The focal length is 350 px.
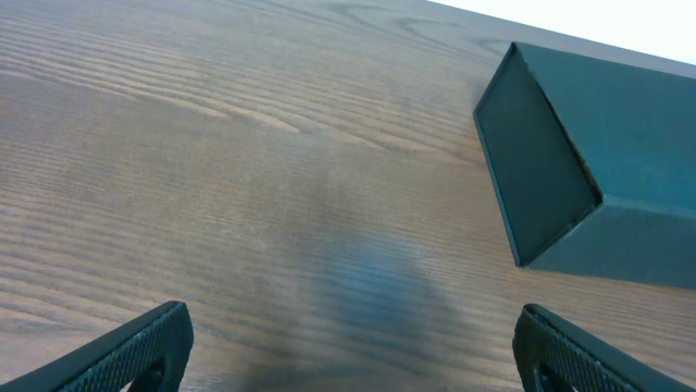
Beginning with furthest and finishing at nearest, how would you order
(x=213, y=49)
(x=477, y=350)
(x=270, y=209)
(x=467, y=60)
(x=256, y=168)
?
(x=467, y=60)
(x=213, y=49)
(x=256, y=168)
(x=270, y=209)
(x=477, y=350)

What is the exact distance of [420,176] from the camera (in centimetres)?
29.7

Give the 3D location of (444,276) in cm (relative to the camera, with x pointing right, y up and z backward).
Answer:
(6.4, -5.5, -24.4)

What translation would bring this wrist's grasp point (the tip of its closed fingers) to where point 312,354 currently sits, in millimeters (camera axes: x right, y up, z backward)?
(-21, -55, -102)

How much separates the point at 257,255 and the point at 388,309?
0.297ft

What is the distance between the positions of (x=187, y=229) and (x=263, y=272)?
0.059 metres

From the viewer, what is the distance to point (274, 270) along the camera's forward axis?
22.4 cm

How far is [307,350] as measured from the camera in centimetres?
19.9

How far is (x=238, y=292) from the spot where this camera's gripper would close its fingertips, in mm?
136

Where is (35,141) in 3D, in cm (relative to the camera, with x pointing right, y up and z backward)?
(-22.5, 4.0, -24.9)

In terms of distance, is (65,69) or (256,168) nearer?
(256,168)

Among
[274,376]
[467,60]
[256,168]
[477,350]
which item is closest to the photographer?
[274,376]

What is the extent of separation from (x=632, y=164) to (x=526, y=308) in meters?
0.186

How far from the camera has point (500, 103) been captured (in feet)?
1.039

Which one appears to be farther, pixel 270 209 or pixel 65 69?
pixel 65 69

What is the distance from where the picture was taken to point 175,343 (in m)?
0.088

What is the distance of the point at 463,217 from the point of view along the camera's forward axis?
0.279 metres

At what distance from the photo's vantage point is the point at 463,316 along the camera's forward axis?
0.750 ft

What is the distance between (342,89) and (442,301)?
223 millimetres

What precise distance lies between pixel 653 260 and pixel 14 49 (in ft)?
1.744

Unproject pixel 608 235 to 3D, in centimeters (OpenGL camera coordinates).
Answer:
(16.1, -2.4, -21.9)

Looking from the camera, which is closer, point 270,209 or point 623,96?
point 270,209

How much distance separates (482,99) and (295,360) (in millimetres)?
297

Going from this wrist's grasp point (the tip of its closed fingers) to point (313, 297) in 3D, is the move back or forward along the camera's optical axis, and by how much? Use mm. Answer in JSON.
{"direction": "forward", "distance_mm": 123}

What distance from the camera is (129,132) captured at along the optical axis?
0.270 metres

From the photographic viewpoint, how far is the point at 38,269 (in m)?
0.198

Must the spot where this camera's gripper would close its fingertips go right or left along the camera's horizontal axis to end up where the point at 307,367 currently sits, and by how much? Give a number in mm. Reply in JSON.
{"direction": "left", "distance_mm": 23}
